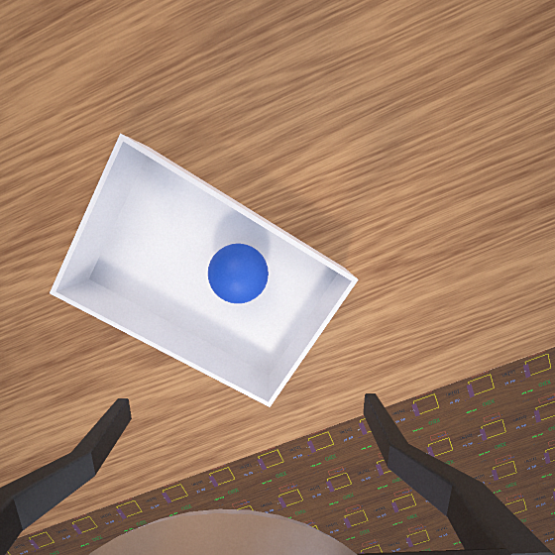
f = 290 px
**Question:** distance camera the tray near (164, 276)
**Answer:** Roughly 226 mm.

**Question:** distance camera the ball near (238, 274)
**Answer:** Roughly 183 mm.

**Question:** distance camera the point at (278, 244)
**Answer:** Roughly 221 mm.

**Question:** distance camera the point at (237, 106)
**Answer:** Roughly 201 mm.

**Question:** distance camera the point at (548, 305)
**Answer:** Roughly 239 mm.

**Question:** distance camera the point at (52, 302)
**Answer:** Roughly 234 mm.

